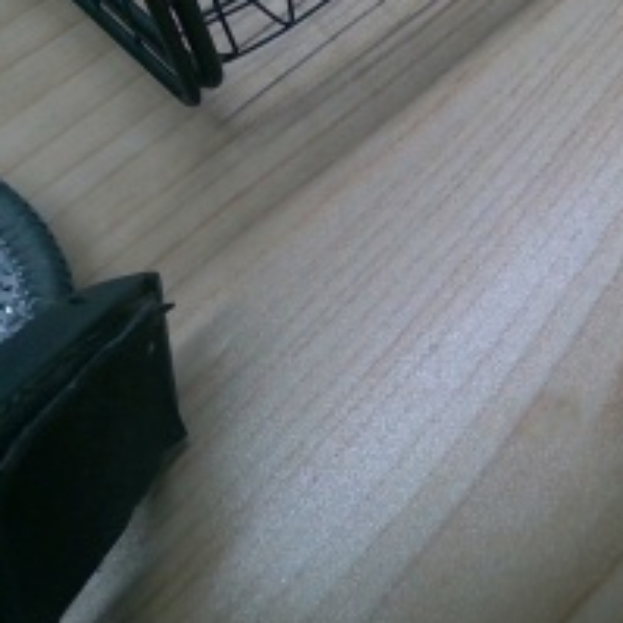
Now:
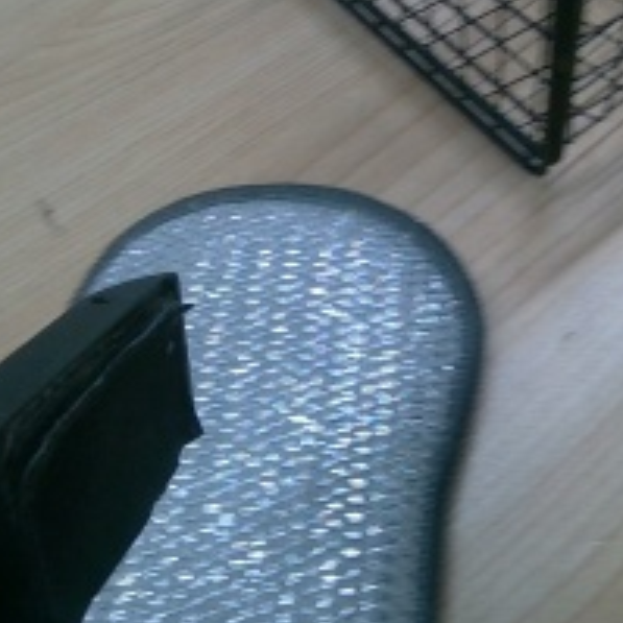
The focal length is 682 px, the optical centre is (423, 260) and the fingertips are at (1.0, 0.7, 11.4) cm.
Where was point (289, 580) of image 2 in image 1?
out of view
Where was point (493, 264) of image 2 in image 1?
[129, 240]
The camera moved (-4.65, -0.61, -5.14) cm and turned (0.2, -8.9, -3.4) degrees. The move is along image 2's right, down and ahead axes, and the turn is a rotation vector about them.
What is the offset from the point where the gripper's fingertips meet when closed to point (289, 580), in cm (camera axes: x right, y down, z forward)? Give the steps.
In image 1: out of view, so can't triangulate
Estimated depth ≈ 12.6 cm
Right of the camera = (x − centre x) × depth / focal length = (289 − 423) × 12.6 / 682 = -2.5 cm
Down from the camera = (y − centre y) × depth / focal length = (580 − 260) × 12.6 / 682 = 5.9 cm
From the fingertips = (right, down, depth) − fingertips = (-2.5, 5.9, 12.6) − (1.0, 0.7, 11.4) = (-3.5, 5.2, 1.2) cm
Between the fingers? no
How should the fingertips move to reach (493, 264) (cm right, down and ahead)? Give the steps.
In image 1: (129, 240)
Lens distortion: small
Without the rotation = (129, 240) rotated by (-0.2, 8.9, 3.4) degrees = (249, 230)
Disparity in x = 249 − 493 = -244 px
Pixels from centre = 249 − 423 = -174 px
Depth = (focal length × move right − pixels from centre × move ahead) / disparity = (682 × (-4.65) − (-174) × (-5.14)) / (-244) = (-3171.3 − 894.36) / (-244) = -4065.66 / (-244) = 16.7 cm
Right of the camera = (x − centre x) × depth / focal length = (493 − 423) × 16.7 / 682 = 1.7 cm
Down from the camera = (y − centre y) × depth / focal length = (264 − 260) × 16.7 / 682 = 0.1 cm
From the fingertips = (right, down, depth) − fingertips = (1.7, 0.1, 16.7) − (1.0, 0.7, 11.4) = (0.7, -0.6, 5.3) cm
Between the fingers? no
